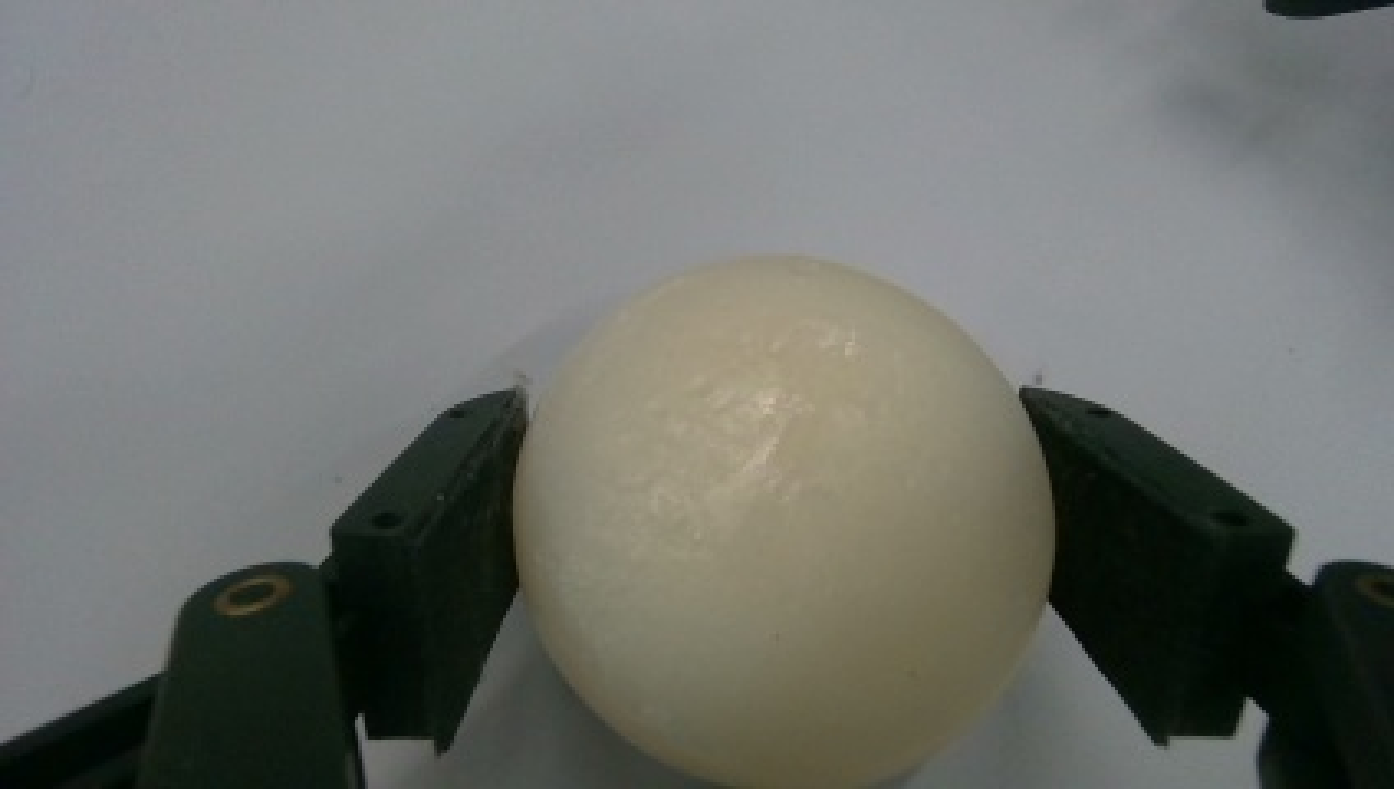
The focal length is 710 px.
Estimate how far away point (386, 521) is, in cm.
6.8
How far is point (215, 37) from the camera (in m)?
0.152
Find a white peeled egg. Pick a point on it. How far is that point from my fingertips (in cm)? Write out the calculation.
Where the fingertips would meet: pixel (761, 435), depth: about 11.2 cm
White peeled egg: pixel (787, 517), depth: about 7.1 cm
Forward = object depth - fingertip depth = 7.1 - 11.2 = -4.1 cm
Right of the fingertips: about -0.1 cm
Down from the fingertips: about 0.6 cm
Distance = sqrt(forward^2 + right^2 + down^2) = sqrt((-4.1)^2 + (-0.1)^2 + 0.6^2) = 4.1 cm
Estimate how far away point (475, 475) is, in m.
0.076
